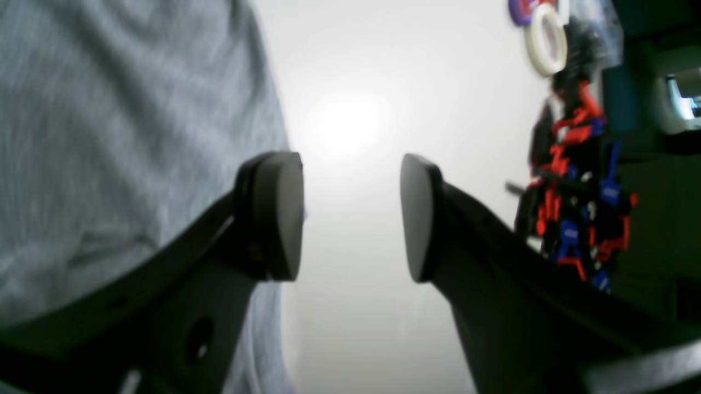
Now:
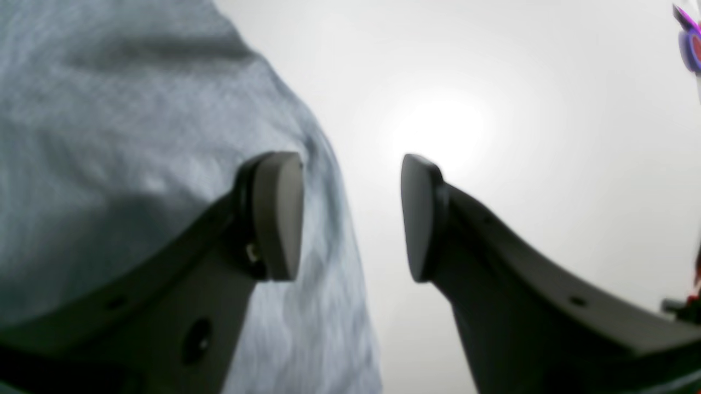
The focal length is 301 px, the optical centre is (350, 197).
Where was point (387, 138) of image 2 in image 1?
[299, 27]
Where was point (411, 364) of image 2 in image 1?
[335, 209]
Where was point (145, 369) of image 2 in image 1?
on the gripper
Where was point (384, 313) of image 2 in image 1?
[309, 163]
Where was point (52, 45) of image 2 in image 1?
out of view
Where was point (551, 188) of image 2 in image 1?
[422, 93]
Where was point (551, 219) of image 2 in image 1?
[426, 115]
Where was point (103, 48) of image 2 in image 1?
out of view
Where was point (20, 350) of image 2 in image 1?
on the gripper
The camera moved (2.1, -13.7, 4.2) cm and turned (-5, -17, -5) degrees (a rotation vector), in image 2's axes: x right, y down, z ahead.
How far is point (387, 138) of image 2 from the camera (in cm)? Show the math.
In image 1: (299, 27)
Lens distortion: small
With the camera's turn undone = (299, 27) rotated by (5, 17, 5) degrees = (406, -10)
Shift in y = -10 - 138 = -148 px
Pixels from centre = -10 - 197 = -207 px
Depth = (focal length · move down - pixels from centre · move ahead) / shift = (301 · (-13.7) - (-207) · 4.2) / (-148) = (-4123.7 - (-869.4)) / (-148) = -3254.3 / (-148) = 22.0 cm
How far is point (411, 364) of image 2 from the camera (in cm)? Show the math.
In image 1: (335, 209)
Lens distortion: small
With the camera's turn undone = (335, 209) rotated by (5, 17, 5) degrees = (426, 185)
Shift in y = 185 - 364 = -179 px
Pixels from centre = 185 - 197 = -12 px
Depth = (focal length · move down - pixels from centre · move ahead) / shift = (301 · (-13.7) - (-12) · 4.2) / (-179) = (-4123.7 - (-50.4)) / (-179) = -4073.3 / (-179) = 22.8 cm
